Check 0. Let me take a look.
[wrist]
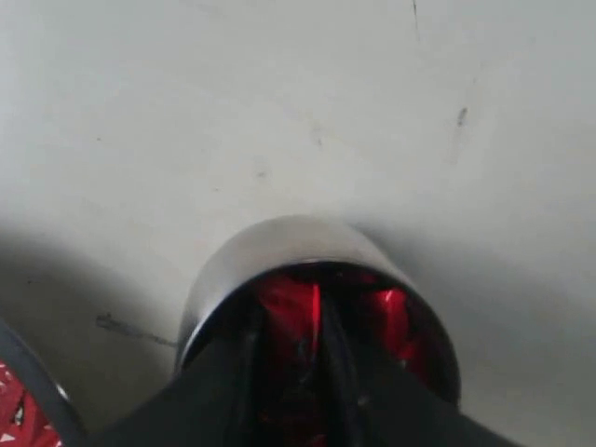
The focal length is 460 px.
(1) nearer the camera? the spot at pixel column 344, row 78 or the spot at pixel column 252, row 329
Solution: the spot at pixel column 252, row 329
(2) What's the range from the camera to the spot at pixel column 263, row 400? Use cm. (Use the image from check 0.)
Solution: 10.0 cm
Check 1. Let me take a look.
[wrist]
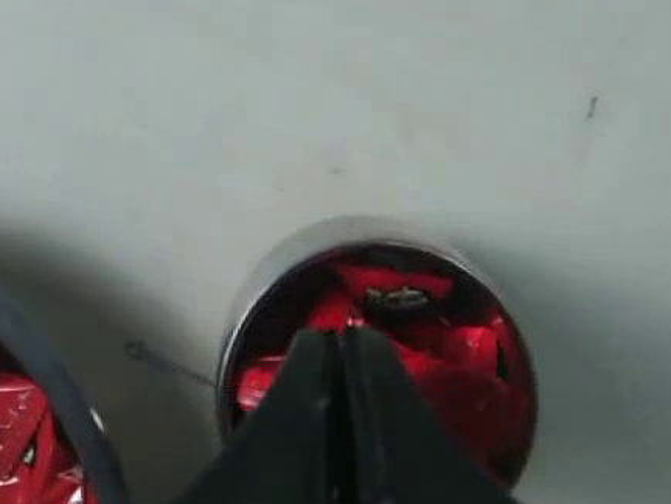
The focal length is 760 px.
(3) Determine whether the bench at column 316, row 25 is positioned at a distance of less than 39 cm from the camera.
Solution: yep
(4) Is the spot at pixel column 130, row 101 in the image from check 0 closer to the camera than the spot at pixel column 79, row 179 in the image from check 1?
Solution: yep
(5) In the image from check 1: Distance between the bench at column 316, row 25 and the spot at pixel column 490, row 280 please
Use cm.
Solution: 9.6 cm
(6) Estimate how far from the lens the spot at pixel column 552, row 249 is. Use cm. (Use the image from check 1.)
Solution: 23.9 cm
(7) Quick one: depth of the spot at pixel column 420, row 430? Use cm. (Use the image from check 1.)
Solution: 8.8 cm
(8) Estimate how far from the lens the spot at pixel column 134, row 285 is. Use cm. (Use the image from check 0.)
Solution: 17.5 cm
